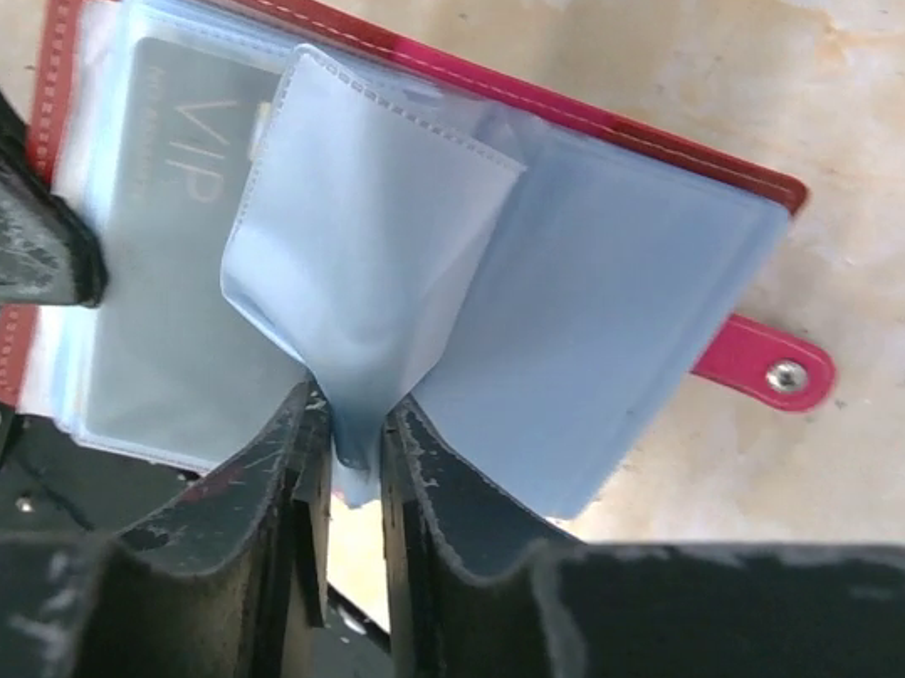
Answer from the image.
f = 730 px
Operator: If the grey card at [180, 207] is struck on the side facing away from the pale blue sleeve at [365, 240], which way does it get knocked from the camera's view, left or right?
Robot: Right.
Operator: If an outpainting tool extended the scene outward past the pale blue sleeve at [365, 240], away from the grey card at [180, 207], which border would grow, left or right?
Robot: Right.
